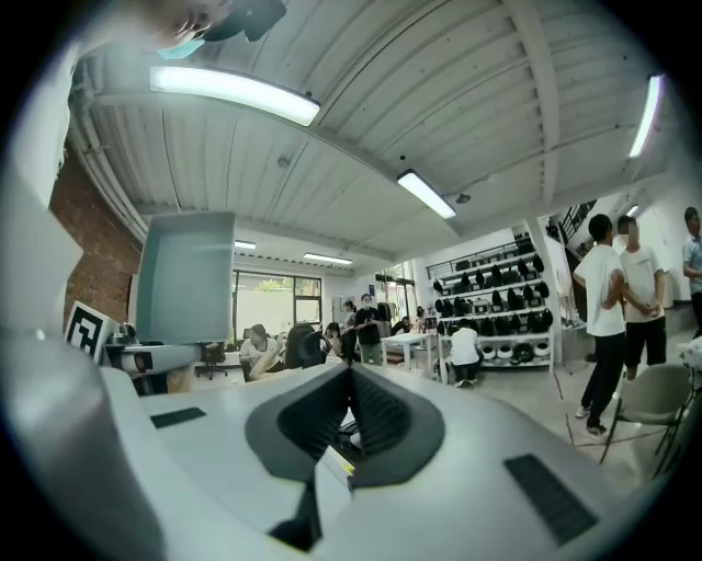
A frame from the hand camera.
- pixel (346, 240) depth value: 12 feet
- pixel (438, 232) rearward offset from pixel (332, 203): 3 feet
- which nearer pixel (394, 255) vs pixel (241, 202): pixel (241, 202)
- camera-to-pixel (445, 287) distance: 10 feet
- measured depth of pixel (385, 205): 8 feet
